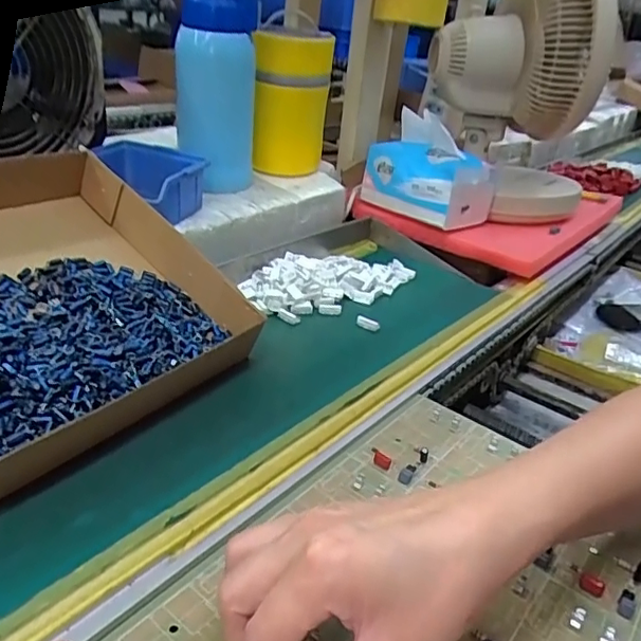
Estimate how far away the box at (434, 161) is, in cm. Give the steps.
Edge pixels: (369, 148), (493, 192)
True span: about 16.1 cm
Span in the image = sqrt((493 - 369)^2 + (192 - 148)^2) = 132 px
Focal length: about 590 px
Distance from the camera = focal length * true span / span in the image = 590 * 16.1 / 132 = 72.0 cm
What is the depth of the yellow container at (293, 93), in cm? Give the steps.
Edge pixels: (293, 29), (293, 177)
True span: about 17.0 cm
Span in the image = 177 - 29 = 148 px
Distance from the camera = focal length * true span / span in the image = 590 * 17.0 / 148 = 67.8 cm
